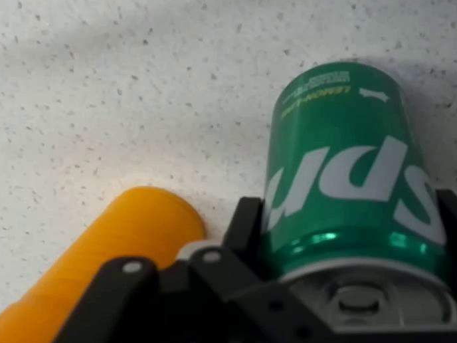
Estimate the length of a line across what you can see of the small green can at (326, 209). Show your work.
Physical span ≈ 5.3 cm
Endpoints: (262, 224), (431, 185)
Apparent span = √((431 - 262)² + (224 - 185)²) = 173 px
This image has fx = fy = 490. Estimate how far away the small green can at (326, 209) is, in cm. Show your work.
Distance = focal length · physical span / apparent span = 490 · 5.3 / 173 = 15.0 cm
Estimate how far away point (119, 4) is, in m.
0.192
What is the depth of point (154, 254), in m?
0.229
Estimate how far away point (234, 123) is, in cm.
21.8
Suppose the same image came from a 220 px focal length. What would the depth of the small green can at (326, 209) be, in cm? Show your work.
Distance = focal length · physical span / apparent span = 220 · 5.3 / 173 = 6.7 cm
